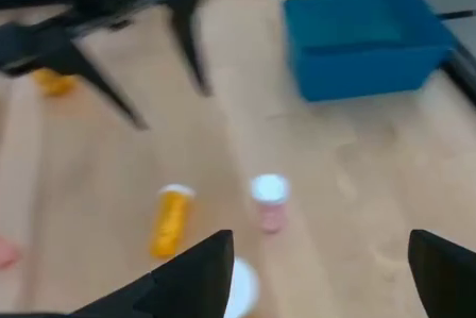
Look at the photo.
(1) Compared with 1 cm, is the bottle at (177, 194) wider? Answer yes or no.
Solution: yes
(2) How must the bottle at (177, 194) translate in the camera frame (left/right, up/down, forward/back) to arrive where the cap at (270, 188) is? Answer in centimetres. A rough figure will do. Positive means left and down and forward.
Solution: (-8, -1, -4)
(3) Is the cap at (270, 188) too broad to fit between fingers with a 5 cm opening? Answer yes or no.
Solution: no
